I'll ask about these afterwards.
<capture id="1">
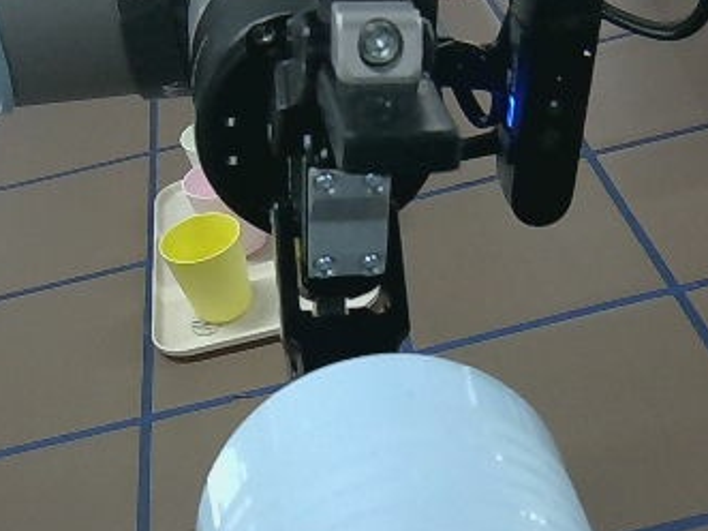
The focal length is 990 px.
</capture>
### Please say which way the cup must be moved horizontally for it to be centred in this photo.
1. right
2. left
1. right

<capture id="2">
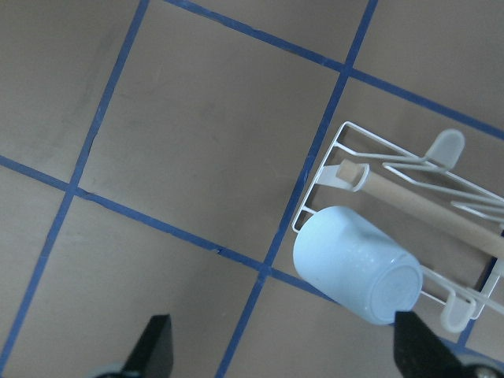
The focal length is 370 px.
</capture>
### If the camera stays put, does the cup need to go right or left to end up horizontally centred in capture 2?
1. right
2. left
2. left

